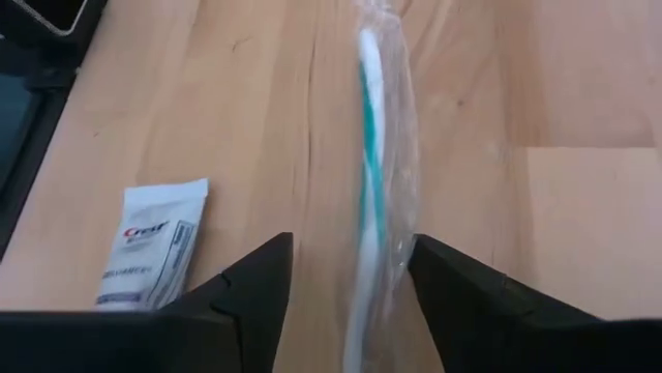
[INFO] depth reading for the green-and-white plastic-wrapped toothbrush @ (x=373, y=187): 111 millimeters.
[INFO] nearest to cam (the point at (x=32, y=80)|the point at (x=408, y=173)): The point at (x=408, y=173).
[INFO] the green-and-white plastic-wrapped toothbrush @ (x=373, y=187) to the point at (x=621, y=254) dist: 76 millimeters.
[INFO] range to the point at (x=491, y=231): 107 millimeters.
